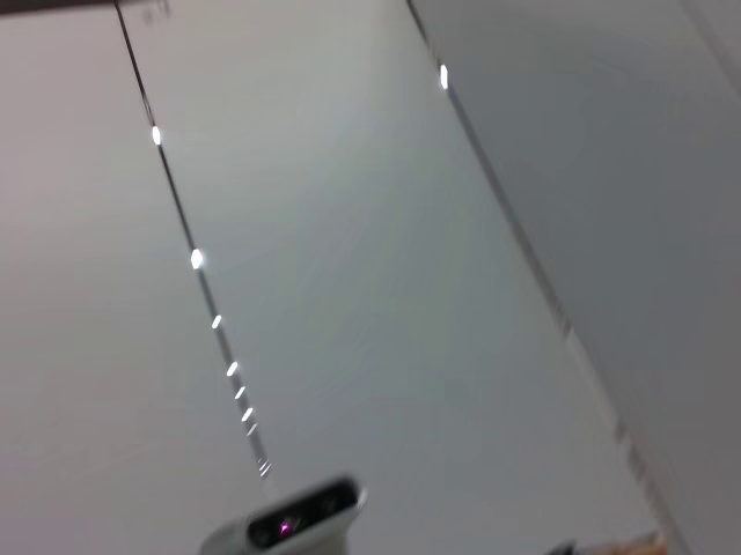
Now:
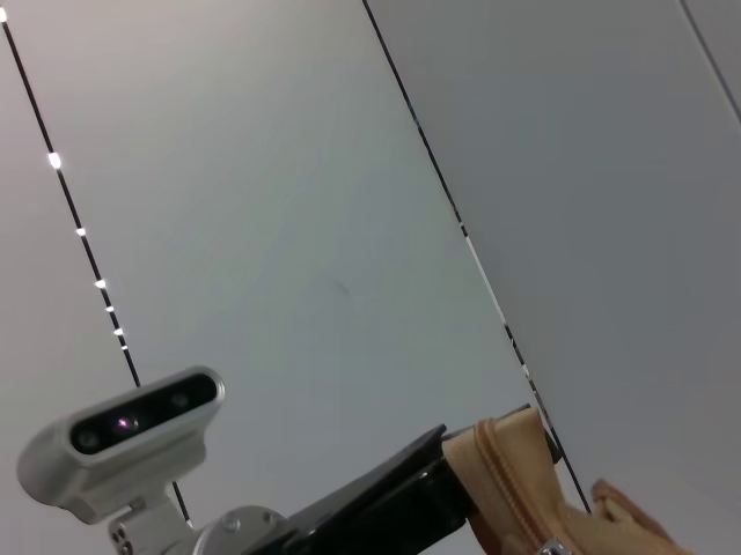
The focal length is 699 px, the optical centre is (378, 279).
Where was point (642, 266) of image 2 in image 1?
out of view
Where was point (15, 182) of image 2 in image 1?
[166, 295]
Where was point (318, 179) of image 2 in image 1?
[430, 293]
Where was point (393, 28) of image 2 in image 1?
[499, 157]
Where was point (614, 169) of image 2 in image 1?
[724, 289]
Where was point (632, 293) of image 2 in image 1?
out of view
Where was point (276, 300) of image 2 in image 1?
[390, 406]
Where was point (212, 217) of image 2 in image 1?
[333, 328]
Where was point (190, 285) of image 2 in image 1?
[312, 390]
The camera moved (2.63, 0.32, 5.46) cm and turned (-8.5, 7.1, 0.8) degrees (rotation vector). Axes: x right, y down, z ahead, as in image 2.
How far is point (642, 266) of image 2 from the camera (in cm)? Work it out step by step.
Match in image 1: out of view, so can't triangulate
Depth ~ 59.2 cm
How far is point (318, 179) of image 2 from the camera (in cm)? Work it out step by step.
Match in image 1: (430, 293)
Lens distortion: small
With the camera's turn undone = (430, 293) rotated by (8.5, -7.1, -0.8) degrees = (343, 189)
Shift in x = 343 - 318 = 25 px
Pixels from centre = 343 - 378 = -35 px
Depth = (focal length * move right - pixels from centre * move ahead) / shift = (699 * 2.63 - (-35) * 5.46) / 25 = (1838.37 - (-191.1)) / 25 = 2029.47 / 25 = 81.2 cm
